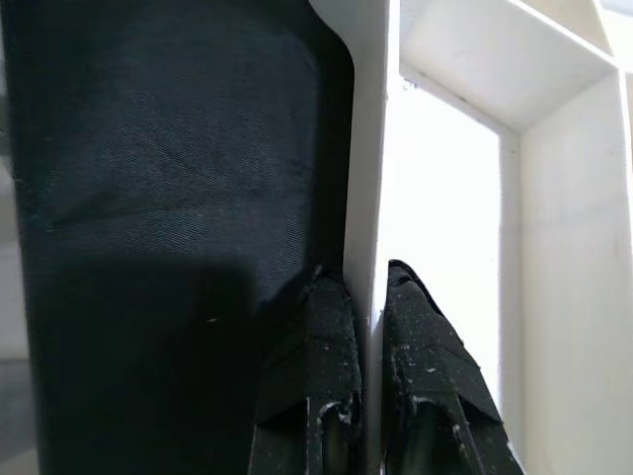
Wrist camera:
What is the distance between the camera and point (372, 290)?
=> 7.5 centimetres
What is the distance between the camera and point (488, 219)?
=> 14.3 centimetres
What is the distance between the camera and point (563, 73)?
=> 13.3 centimetres
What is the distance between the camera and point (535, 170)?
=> 15.0 centimetres
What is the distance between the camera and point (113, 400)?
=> 8.2 centimetres
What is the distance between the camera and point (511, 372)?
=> 13.4 centimetres
